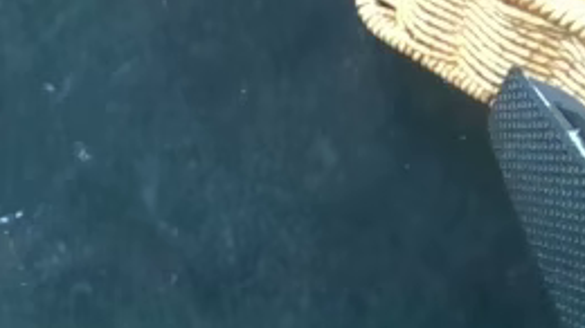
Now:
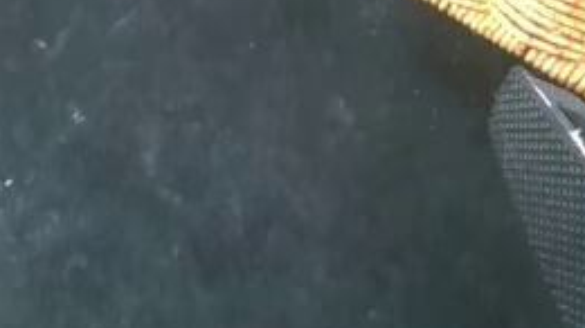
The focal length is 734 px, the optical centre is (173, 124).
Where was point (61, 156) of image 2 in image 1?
[68, 190]
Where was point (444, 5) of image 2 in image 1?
[417, 56]
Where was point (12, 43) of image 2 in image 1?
[22, 86]
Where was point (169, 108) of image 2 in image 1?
[168, 148]
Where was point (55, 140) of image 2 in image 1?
[62, 176]
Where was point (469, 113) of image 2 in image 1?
[440, 154]
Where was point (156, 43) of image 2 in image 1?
[156, 88]
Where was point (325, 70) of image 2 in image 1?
[310, 114]
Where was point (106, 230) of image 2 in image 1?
[109, 259]
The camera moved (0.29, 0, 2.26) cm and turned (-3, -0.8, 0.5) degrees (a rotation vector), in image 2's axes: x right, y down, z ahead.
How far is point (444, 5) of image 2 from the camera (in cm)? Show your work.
In image 1: (417, 56)
Lens distortion: small
Corrected for the turn = (417, 56) rotated by (3, 0.8, -0.5) degrees = (429, 14)
Disparity in x = 429 - 444 = -15 px
Pixels from centre = 429 - 173 = 256 px
Depth = (focal length * move right - pixels from centre * move ahead) / disparity = (734 * 0.29 - 256 * 2.26) / (-15) = (212.86 - 578.56) / (-15) = -365.7 / (-15) = 24.4 cm
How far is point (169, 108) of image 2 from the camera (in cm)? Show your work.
In image 1: (168, 148)
Lens distortion: small
Corrected for the turn = (168, 148) rotated by (3, 0.8, -0.5) degrees = (178, 110)
Disparity in x = 178 - 169 = 9 px, too small to triangulate
Estimated depth ≈ 25.0 cm
